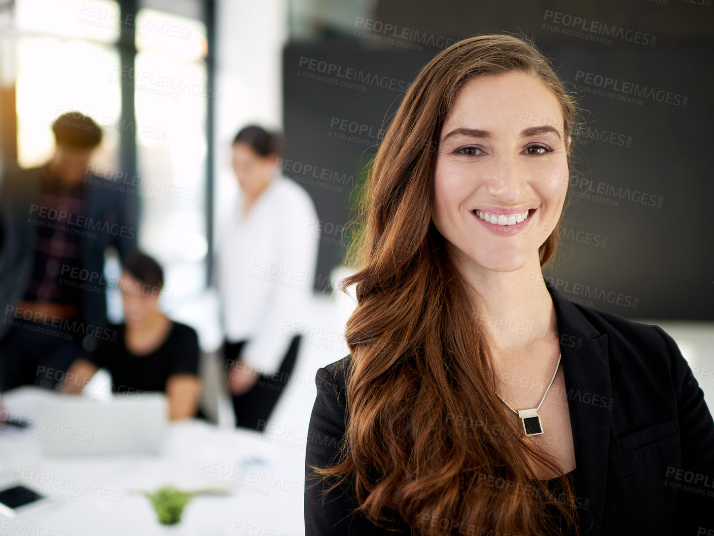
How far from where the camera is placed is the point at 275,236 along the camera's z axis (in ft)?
11.8

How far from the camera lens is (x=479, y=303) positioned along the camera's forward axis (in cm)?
145

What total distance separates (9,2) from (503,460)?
18.0 feet

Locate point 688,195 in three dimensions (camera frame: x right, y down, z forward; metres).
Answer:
(3.32, -0.72, 5.97)

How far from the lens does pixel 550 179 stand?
52.0 inches

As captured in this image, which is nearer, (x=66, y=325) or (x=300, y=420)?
(x=66, y=325)

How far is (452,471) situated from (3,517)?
1.72m

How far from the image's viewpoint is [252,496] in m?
2.14

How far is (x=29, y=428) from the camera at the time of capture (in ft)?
8.81

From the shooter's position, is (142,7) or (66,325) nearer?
(66,325)

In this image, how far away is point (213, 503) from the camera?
6.83ft

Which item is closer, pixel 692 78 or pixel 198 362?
pixel 198 362

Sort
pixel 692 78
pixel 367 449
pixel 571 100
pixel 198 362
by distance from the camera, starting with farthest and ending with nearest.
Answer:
pixel 692 78, pixel 198 362, pixel 571 100, pixel 367 449

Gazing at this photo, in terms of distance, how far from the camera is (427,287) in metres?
1.43

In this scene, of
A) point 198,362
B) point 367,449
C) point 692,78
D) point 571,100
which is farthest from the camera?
point 692,78

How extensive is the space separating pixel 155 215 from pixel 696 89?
6.07 meters

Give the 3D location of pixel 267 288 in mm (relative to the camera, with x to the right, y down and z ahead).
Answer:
(-554, 126, 3555)

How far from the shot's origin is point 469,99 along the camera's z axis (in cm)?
129

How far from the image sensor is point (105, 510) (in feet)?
6.72

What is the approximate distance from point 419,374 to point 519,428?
0.26 metres

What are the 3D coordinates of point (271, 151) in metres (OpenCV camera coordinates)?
(-0.55, -0.75, 3.72)

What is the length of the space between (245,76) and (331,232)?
86.5 inches

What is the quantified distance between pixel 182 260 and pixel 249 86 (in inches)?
92.3
